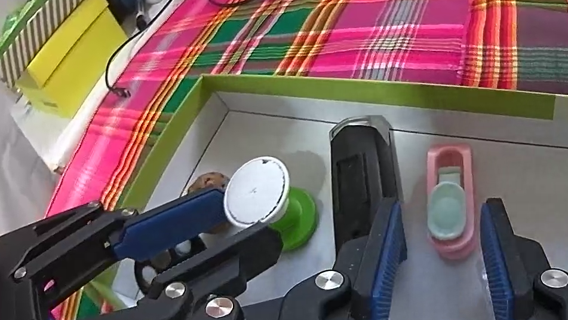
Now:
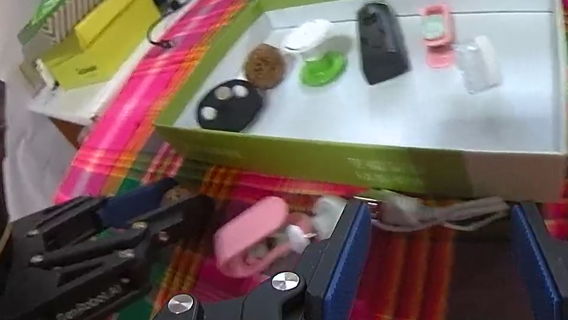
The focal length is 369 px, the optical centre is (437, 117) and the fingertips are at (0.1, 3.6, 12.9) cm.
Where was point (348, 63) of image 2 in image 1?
[321, 210]
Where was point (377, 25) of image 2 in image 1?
[360, 173]
